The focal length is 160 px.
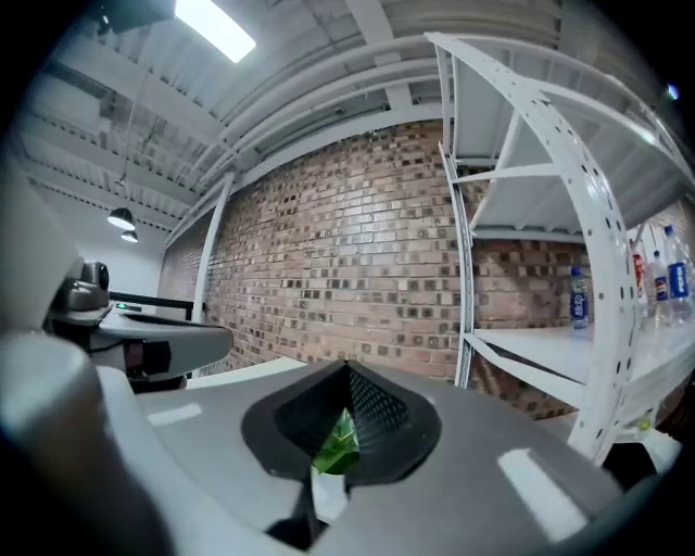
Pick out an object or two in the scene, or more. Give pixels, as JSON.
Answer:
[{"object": "leaf", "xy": [337, 445]}]

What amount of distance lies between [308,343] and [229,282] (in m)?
1.002

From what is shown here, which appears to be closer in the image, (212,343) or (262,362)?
(212,343)

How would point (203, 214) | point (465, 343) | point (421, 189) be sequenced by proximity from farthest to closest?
point (203, 214) > point (421, 189) > point (465, 343)

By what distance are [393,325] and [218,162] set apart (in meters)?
2.462

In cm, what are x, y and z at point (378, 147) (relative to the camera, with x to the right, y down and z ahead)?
(19.6, -85.7, 89.4)

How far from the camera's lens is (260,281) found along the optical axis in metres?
1.090

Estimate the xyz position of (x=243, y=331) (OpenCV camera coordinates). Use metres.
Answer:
(-0.788, 0.402, 1.083)

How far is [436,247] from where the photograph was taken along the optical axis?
0.666 meters

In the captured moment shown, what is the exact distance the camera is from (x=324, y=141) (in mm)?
1128

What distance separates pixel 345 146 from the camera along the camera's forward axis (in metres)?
1.013

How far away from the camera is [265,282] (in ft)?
3.482

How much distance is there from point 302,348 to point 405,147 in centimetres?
133.2

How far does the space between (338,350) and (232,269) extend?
46.81 inches

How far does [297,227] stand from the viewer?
103.2cm

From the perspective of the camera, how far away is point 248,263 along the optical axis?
1197 mm

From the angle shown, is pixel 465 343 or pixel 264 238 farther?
pixel 264 238

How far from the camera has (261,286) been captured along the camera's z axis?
1077 mm
